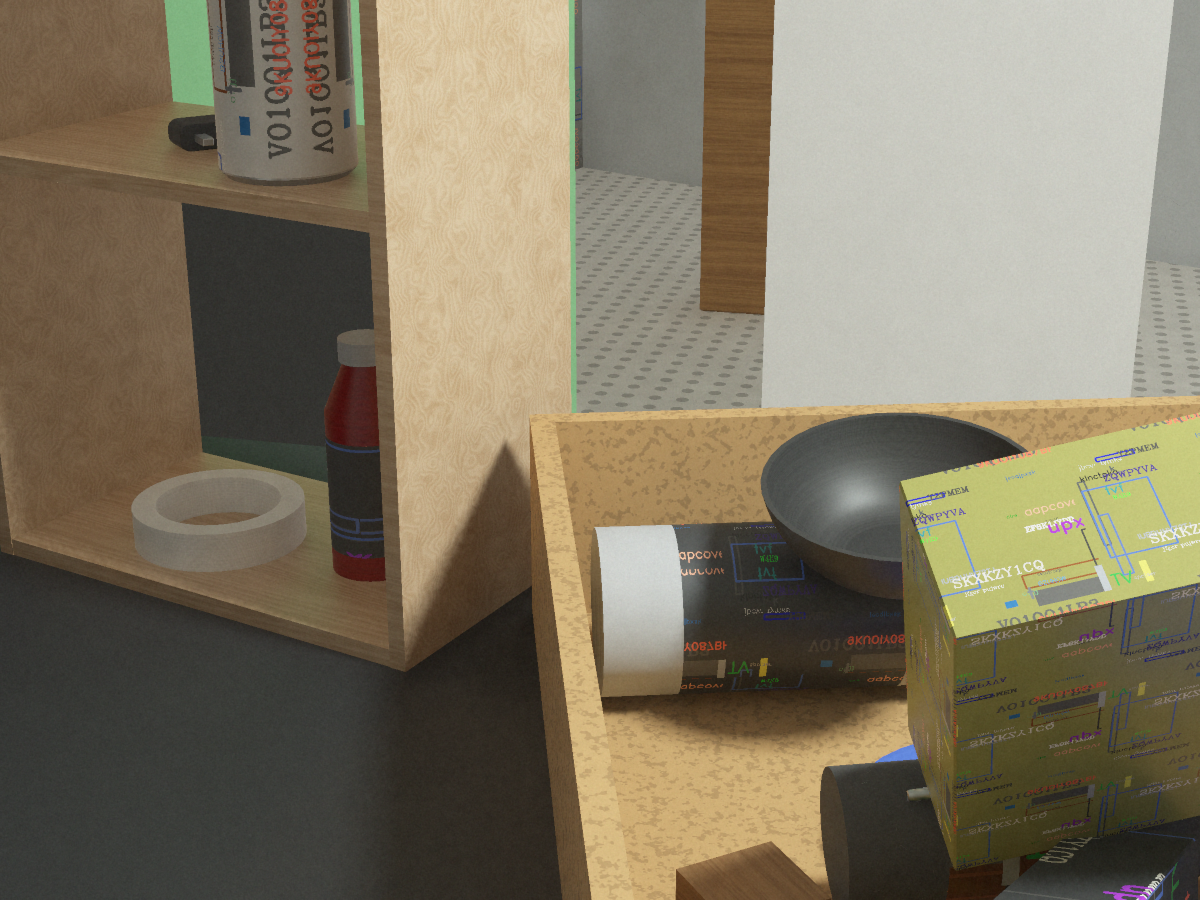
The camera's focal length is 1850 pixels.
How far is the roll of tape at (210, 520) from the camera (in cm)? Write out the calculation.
Real span ≈ 10.2 cm
Endpoints: (133, 528), (305, 512)
Span in the image = √((305 − 133)² + (528 − 512)²) = 173 px
Distance from the camera = focal length × real span ÷ span in the image = 1850 × 10.2 ÷ 173 = 109.1 cm
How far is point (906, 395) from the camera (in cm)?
213.5
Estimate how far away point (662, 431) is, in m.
1.022
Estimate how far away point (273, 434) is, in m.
2.320
